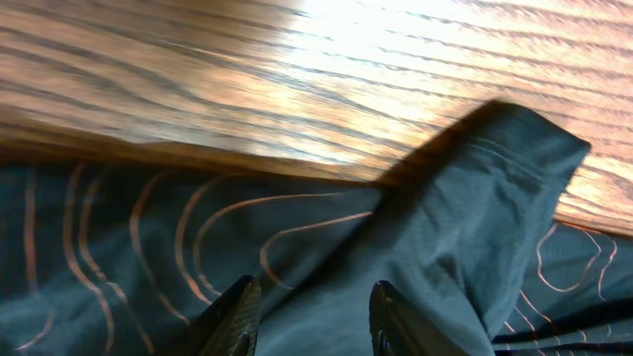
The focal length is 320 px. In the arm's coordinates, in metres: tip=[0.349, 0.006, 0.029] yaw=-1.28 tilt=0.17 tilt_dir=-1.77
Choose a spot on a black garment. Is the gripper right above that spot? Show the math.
Black garment: at (131, 241)
Where the gripper would land: (305, 239)
Offset right in the picture ≈ -0.053 m
Offset up in the picture ≈ 0.013 m
Picture right, in the arm's axes = (cos(yaw), sin(yaw)) = (cos(-1.28), sin(-1.28)) = (0.287, -0.958)
Picture up, in the arm's axes = (-sin(yaw), cos(yaw)) = (0.958, 0.287)
Move = offset right × picture right + offset up × picture up = -0.053 × (0.287, -0.958) + 0.013 × (0.958, 0.287) = (-0.003, 0.055) m
New position = tip + move = (0.349, 0.006) + (-0.003, 0.055) = (0.346, 0.061) m
Length of the move = √((-0.003)² + 0.055²) = 0.055 m
Lined up (within 0.02 m)? 0.055 ≥ 0.02, so no
